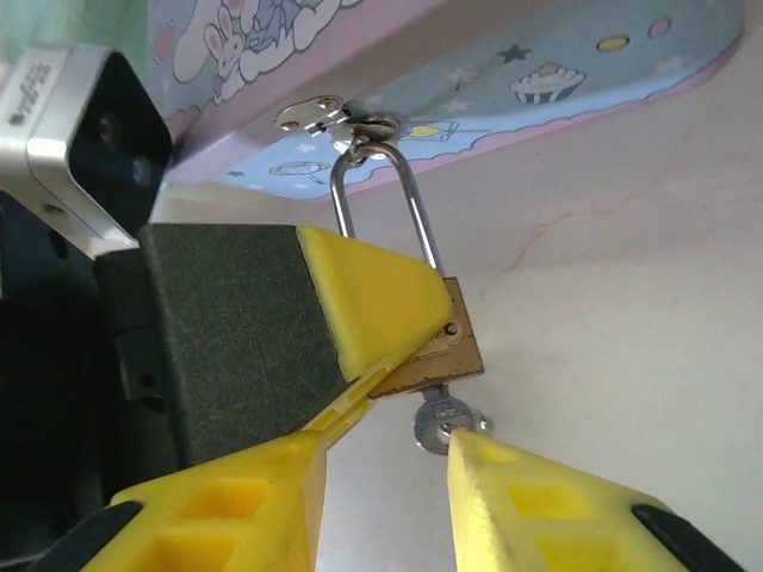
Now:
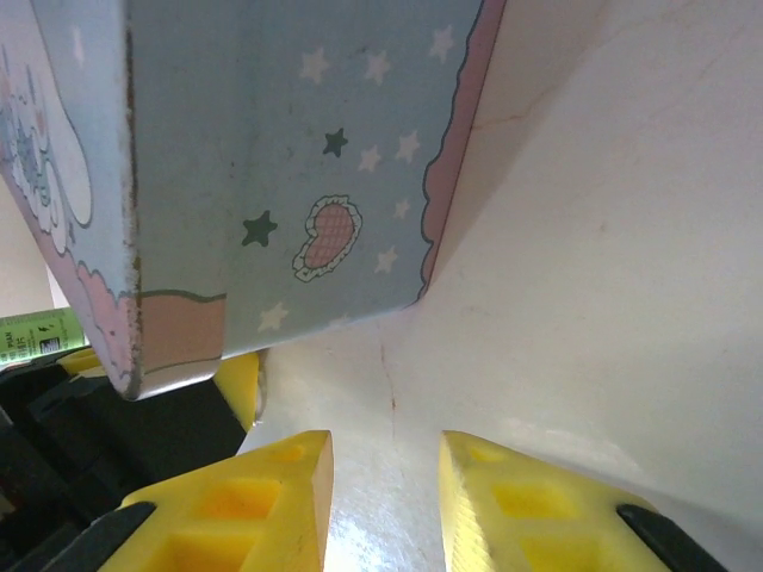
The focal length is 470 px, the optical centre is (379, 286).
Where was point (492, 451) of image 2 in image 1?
on the gripper
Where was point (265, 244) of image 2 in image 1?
moved
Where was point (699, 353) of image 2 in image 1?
out of view
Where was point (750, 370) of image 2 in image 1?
out of view
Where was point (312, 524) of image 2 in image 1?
on the gripper
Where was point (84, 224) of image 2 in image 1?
moved
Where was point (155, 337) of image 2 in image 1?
moved
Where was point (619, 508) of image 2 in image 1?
on the gripper
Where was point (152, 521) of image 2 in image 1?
on the gripper
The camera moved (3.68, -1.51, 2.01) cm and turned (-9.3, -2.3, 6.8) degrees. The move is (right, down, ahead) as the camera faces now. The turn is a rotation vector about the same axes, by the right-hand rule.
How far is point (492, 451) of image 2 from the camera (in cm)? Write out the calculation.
Same point in image 1: it moves with the camera, so can't triangulate
Estimated depth ≈ 8.1 cm
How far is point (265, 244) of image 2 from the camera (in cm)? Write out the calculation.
Same point in image 1: it moved, so can't triangulate
Estimated depth ≈ 8.3 cm
